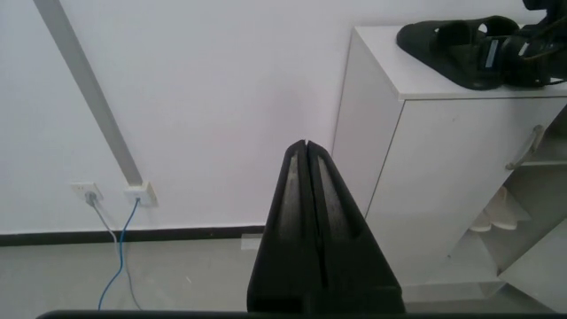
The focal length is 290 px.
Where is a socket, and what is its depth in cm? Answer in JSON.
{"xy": [140, 191], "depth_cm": 69.8}
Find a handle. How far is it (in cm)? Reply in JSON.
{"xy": [538, 129], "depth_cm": 37.0}
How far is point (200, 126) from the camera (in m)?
0.608
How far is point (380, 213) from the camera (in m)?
0.472
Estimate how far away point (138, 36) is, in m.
0.481
